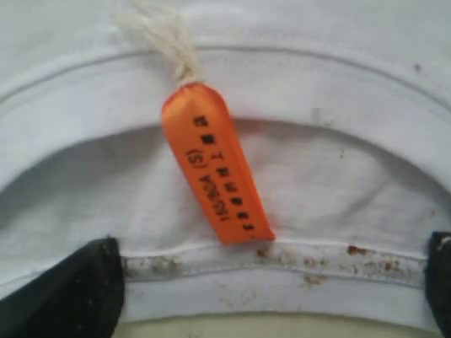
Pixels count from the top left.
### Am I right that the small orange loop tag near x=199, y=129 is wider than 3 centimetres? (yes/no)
no

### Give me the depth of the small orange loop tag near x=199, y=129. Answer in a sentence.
I'd estimate 9.2 centimetres.

